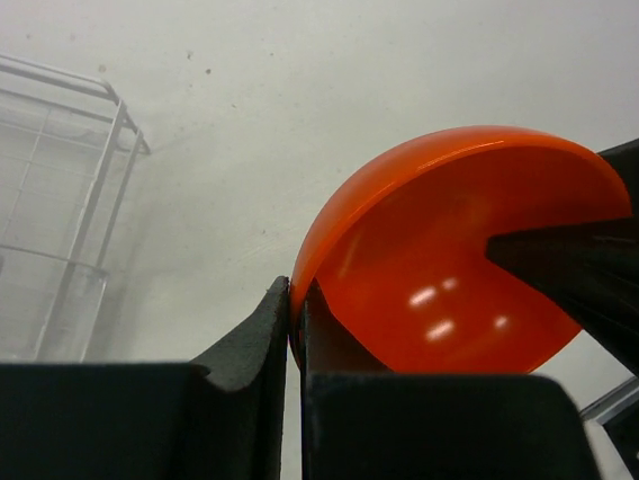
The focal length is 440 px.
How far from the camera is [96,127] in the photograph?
44.0 centimetres

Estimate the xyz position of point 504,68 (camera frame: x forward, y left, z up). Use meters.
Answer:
(0.507, -0.216, 0.200)

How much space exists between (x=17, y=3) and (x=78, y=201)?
22.7 cm

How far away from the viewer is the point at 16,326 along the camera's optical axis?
39.8 cm

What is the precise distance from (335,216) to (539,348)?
0.348ft

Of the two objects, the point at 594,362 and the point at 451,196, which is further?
the point at 594,362

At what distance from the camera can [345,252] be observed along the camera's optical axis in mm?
169

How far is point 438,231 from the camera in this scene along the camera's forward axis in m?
0.174

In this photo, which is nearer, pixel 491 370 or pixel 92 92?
pixel 491 370

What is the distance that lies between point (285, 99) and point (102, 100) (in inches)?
7.41

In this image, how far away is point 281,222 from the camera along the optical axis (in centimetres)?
44.7

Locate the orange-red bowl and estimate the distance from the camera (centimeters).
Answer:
[446,266], 18.3 centimeters

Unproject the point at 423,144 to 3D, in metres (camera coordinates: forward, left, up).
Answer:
(0.123, -0.029, 0.027)

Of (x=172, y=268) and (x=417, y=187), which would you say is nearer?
(x=417, y=187)

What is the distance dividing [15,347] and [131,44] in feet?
1.054

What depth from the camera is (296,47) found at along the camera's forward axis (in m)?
0.481

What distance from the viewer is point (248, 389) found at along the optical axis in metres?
0.063

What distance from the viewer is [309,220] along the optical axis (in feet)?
1.479
